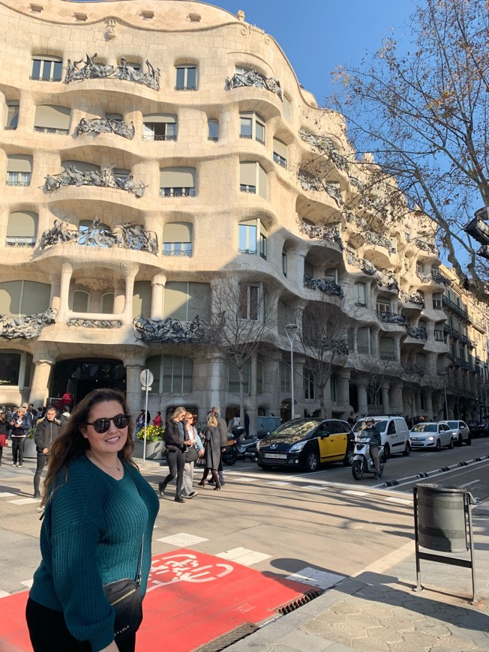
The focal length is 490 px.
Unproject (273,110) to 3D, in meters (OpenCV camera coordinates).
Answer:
(1.76, -13.13, 29.97)

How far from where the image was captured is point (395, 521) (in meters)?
8.37

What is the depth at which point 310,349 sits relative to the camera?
32.0m

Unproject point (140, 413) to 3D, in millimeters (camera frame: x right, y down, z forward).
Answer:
(-5309, 4466, 25156)

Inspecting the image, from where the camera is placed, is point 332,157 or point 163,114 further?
point 163,114

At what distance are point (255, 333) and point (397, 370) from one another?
20700 mm

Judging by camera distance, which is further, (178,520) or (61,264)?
(61,264)

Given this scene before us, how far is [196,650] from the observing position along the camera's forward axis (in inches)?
142

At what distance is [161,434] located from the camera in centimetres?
1781

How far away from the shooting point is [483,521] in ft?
27.6

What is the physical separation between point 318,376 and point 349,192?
1672cm

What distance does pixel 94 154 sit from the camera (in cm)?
2841

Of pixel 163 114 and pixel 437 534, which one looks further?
pixel 163 114

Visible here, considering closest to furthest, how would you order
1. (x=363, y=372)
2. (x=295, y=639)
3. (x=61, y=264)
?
(x=295, y=639) → (x=61, y=264) → (x=363, y=372)

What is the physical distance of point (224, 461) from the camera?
58.2ft

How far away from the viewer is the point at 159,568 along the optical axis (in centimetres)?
531

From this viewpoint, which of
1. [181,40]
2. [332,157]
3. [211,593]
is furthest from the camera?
[181,40]

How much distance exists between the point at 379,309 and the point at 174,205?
79.8ft

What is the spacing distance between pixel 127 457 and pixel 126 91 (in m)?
30.5

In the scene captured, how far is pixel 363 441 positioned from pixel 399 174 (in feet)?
23.8

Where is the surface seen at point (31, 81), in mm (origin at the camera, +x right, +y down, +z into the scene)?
(-12500, -14396, 28938)

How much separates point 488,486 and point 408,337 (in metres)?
38.3

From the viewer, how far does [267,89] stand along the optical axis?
29.8 metres
